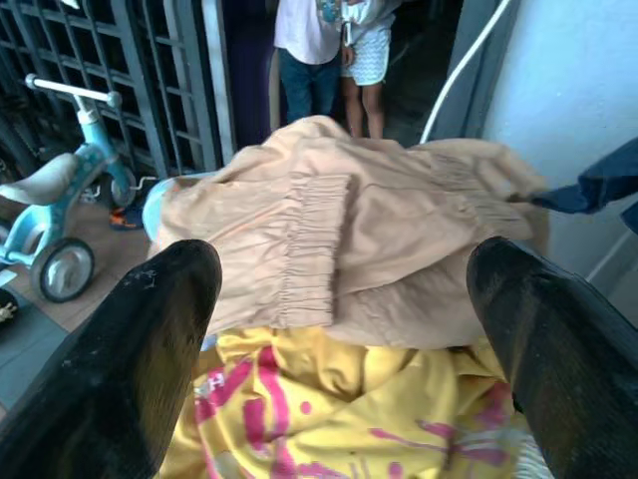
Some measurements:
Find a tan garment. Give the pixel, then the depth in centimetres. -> (x=339, y=239), 22.9 cm
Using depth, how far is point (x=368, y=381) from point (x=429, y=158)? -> About 16.4 cm apart.
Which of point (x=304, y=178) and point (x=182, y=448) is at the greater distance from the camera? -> The more distant is point (x=304, y=178).
